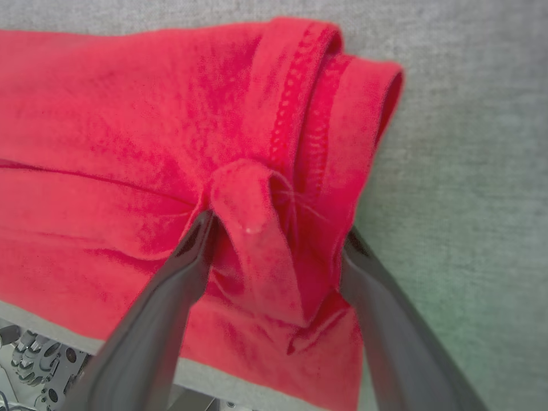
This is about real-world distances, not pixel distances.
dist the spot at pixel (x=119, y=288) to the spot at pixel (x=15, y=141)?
~95 mm
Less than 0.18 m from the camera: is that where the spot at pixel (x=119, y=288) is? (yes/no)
yes
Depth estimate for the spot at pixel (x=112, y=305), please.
~142 mm
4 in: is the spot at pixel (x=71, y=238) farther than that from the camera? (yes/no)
yes
